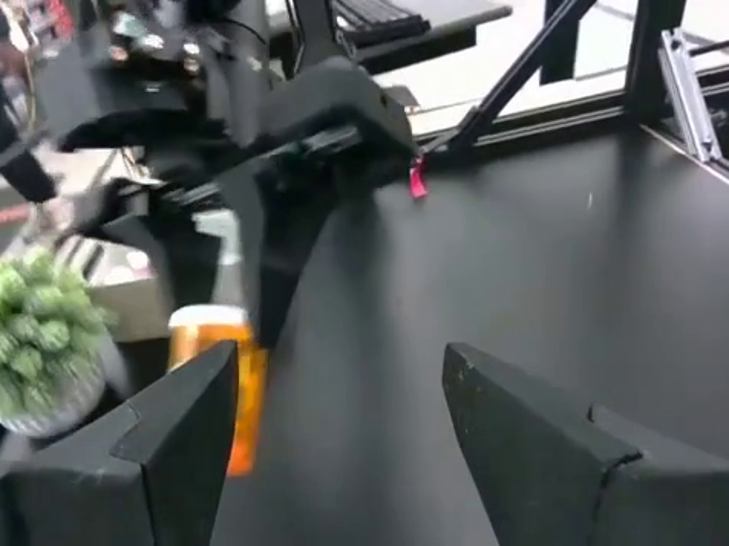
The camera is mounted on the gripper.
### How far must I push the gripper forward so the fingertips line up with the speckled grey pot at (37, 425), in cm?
About 23.2 cm along the axis.

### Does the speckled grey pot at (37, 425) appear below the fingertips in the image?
Yes.

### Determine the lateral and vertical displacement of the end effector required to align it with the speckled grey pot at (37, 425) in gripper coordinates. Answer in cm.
Move the gripper 22.0 cm left and 19.2 cm down.

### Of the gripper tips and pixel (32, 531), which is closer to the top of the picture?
The gripper tips are closer to the top edge than pixel (32, 531).

